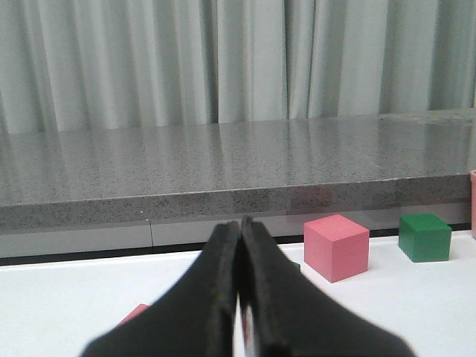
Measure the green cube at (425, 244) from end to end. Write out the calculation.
Physical span ~ 6.8 cm
Edges: (425, 213), (425, 262)
Span in the image = 262 - 213 = 49 px
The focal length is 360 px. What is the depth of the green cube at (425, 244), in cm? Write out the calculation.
Distance = focal length * physical span / span in the image = 360 * 6.8 / 49 = 50.0 cm
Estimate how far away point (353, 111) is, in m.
1.188
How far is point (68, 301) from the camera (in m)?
0.462
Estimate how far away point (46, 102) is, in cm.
113.4
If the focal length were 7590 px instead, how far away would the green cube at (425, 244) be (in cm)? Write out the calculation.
Distance = focal length * physical span / span in the image = 7590 * 6.8 / 49 = 1053.3 cm
